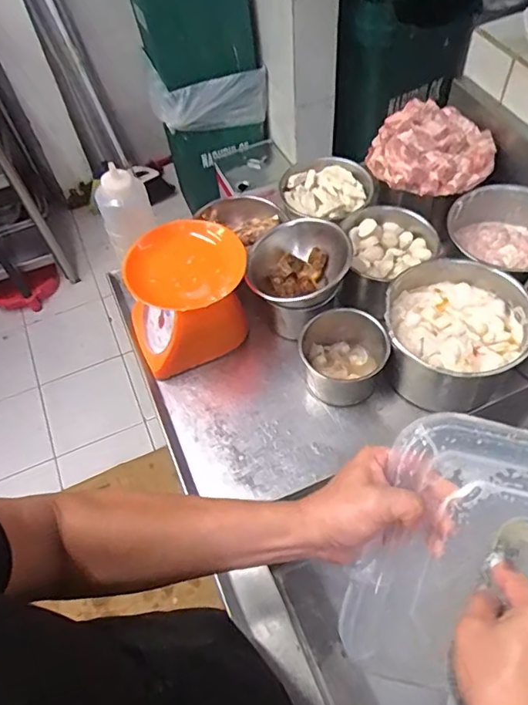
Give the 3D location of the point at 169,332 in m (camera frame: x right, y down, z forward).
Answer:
(-0.133, -0.028, 0.726)

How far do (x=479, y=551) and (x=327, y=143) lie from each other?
1426 millimetres

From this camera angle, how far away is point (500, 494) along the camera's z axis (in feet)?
1.308

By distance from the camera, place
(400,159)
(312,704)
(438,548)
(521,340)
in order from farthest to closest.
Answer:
(400,159)
(521,340)
(312,704)
(438,548)

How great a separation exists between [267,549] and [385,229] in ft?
1.777

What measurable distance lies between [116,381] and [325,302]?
1038 mm

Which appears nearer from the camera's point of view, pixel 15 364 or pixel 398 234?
pixel 398 234

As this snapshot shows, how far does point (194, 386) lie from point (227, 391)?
0.048 meters

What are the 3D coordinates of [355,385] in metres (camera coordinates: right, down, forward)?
(0.130, 0.047, 0.718)

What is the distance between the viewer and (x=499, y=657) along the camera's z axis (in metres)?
0.318

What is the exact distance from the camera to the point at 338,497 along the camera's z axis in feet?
1.299

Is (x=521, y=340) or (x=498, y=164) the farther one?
(x=498, y=164)

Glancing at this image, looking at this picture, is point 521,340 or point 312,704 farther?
point 521,340

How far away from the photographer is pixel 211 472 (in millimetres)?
661

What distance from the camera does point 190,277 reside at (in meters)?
0.662

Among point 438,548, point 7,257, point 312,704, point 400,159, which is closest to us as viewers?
point 438,548

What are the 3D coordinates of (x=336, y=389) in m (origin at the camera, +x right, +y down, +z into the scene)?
(0.102, 0.052, 0.713)

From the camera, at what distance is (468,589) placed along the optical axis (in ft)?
1.315

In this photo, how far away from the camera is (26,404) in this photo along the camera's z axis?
1.537 metres

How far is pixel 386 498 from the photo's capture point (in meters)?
0.374

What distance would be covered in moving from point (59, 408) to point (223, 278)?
1.098 m

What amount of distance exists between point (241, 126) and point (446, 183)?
3.247ft

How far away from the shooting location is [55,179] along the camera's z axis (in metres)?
1.643
